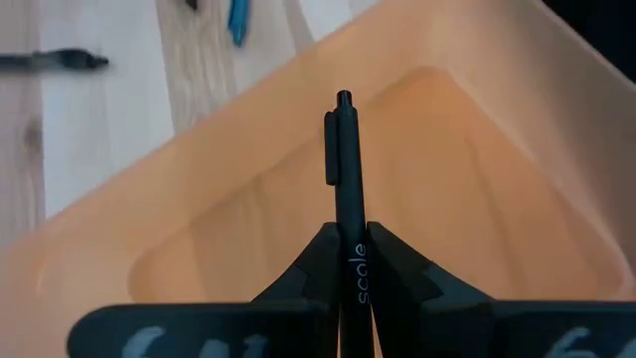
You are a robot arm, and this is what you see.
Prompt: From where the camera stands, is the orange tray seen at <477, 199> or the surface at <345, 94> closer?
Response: surface at <345, 94>

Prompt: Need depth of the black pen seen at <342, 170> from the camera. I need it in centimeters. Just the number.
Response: 11.2

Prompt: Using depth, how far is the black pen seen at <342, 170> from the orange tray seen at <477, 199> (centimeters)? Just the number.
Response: 11.4

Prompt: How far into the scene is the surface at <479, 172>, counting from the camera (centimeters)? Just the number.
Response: 19.2

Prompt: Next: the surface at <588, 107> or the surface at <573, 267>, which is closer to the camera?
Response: surface at <573, 267>

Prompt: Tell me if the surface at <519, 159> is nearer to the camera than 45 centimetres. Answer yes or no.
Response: Yes

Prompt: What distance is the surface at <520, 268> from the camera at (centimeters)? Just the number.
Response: 17.5

